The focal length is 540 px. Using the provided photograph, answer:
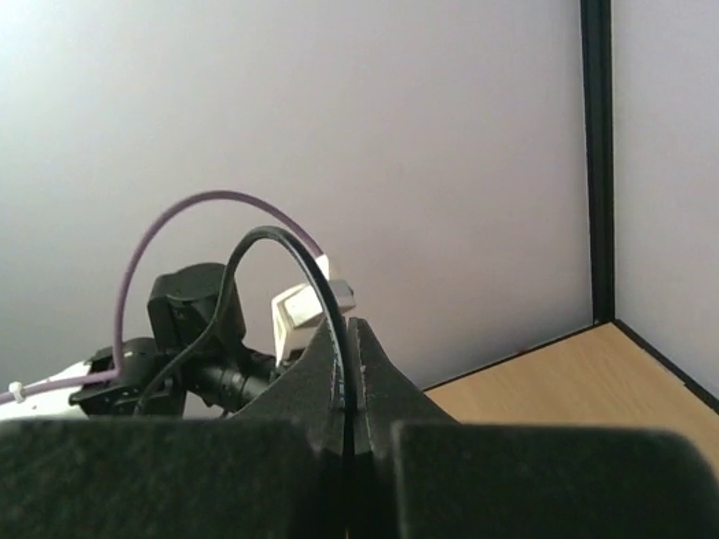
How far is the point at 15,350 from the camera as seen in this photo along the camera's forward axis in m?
0.799

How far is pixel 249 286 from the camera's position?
0.831 meters

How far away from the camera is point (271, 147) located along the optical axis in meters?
0.737

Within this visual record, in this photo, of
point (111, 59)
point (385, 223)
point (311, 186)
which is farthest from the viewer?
point (385, 223)

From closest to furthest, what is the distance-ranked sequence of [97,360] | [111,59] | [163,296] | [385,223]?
[163,296] < [97,360] < [111,59] < [385,223]

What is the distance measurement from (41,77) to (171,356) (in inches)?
16.73

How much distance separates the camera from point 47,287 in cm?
76.5

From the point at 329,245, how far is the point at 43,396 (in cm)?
45.1

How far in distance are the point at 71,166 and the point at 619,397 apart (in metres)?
0.855

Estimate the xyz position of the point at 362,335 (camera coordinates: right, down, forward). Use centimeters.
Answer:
(0.1, 1.5, 12.6)

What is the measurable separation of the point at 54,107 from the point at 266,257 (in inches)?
13.26

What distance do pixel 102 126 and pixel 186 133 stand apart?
0.340 ft

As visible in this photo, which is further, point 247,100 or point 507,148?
point 507,148

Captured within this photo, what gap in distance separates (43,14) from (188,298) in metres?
0.435

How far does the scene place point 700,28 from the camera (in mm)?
591

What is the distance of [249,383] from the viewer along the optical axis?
44.3cm

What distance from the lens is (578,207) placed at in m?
0.884

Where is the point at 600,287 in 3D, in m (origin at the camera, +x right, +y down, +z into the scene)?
(0.433, 0.033, 0.960)

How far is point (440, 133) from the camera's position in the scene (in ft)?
2.546

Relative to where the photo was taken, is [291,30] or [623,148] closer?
[291,30]

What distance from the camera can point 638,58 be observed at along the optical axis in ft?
2.284

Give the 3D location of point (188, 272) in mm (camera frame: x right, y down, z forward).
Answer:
(-145, 3, 456)

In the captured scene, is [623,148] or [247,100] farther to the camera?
[623,148]
